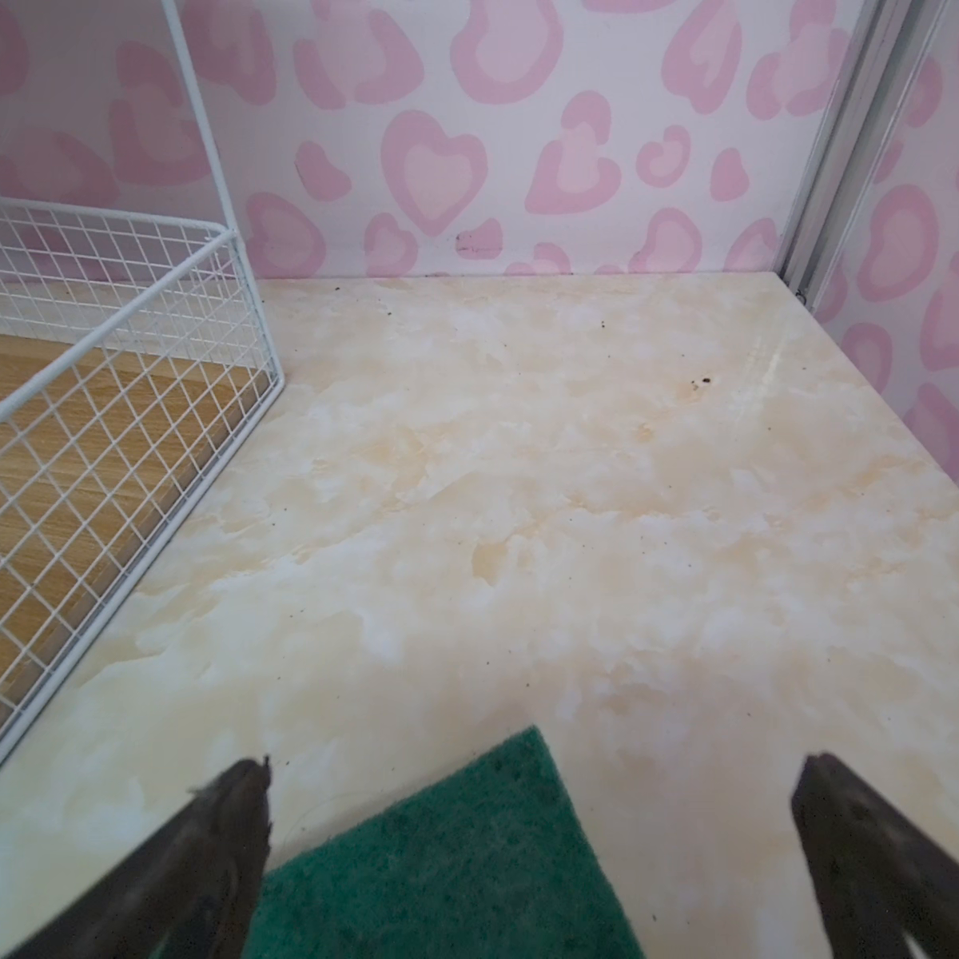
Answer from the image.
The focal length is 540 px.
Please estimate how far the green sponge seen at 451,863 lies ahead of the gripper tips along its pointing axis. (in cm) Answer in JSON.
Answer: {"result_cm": 2.2}
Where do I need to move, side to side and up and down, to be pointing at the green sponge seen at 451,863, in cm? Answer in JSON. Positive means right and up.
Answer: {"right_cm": -2.0, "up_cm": -5.9}
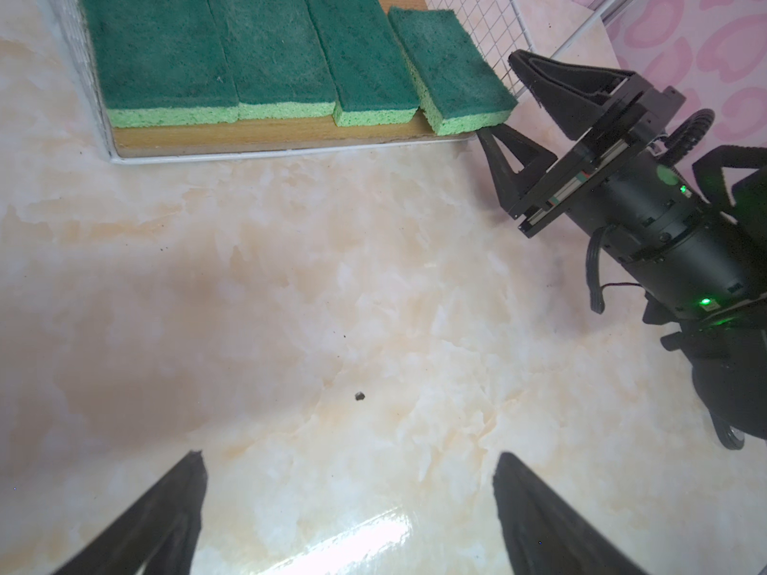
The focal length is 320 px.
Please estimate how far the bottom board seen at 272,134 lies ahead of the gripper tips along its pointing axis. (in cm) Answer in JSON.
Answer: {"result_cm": 18.1}
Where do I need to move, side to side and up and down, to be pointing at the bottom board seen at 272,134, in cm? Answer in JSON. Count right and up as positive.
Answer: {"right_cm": -4.8, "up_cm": 7.6}
